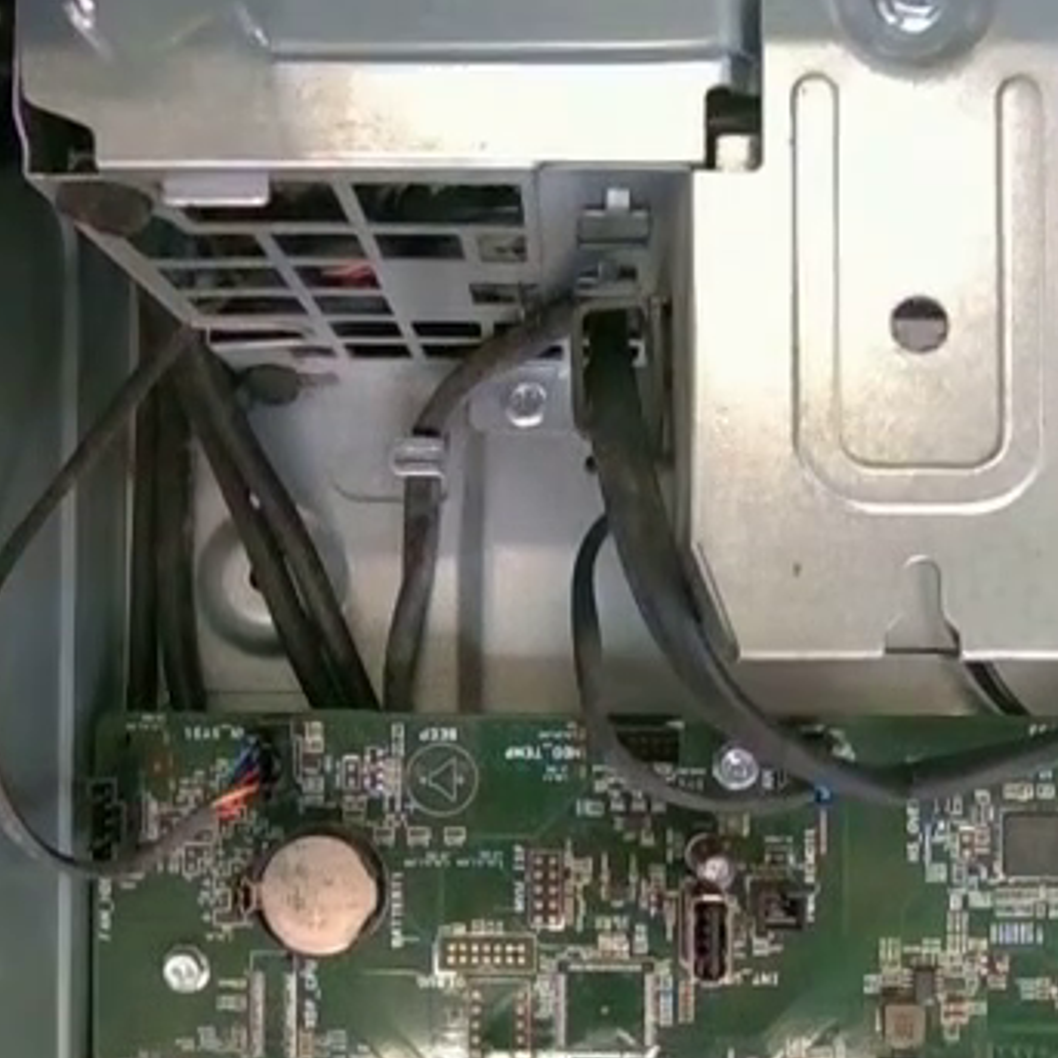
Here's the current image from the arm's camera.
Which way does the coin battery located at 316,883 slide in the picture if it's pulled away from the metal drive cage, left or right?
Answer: left
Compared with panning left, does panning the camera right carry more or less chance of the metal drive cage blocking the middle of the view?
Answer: more
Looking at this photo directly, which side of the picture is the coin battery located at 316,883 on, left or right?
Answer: left
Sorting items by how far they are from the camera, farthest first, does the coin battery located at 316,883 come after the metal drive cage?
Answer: no
